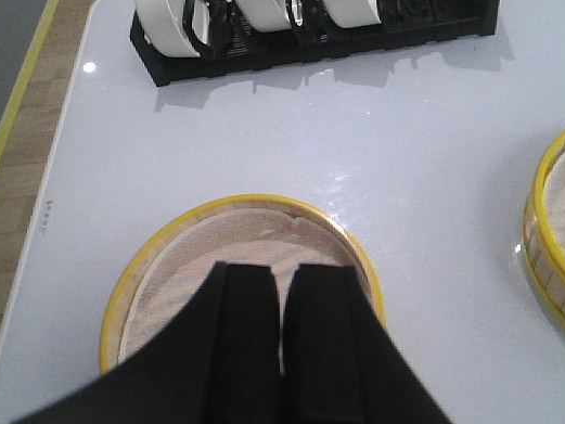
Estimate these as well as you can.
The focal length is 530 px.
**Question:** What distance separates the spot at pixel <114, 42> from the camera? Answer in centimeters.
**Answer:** The camera is 71.4 cm from the spot at pixel <114, 42>.

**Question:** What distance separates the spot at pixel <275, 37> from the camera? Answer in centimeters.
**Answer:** The camera is 61.7 cm from the spot at pixel <275, 37>.

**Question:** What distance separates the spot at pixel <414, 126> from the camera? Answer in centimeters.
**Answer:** The camera is 54.4 cm from the spot at pixel <414, 126>.

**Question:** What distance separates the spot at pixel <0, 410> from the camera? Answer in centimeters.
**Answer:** The camera is 47.8 cm from the spot at pixel <0, 410>.

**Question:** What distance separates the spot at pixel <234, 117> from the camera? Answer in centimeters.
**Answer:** The camera is 60.2 cm from the spot at pixel <234, 117>.

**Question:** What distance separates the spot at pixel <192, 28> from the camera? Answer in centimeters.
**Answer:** The camera is 61.2 cm from the spot at pixel <192, 28>.

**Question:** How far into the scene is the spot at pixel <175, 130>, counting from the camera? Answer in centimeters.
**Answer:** Roughly 61.0 cm from the viewpoint.

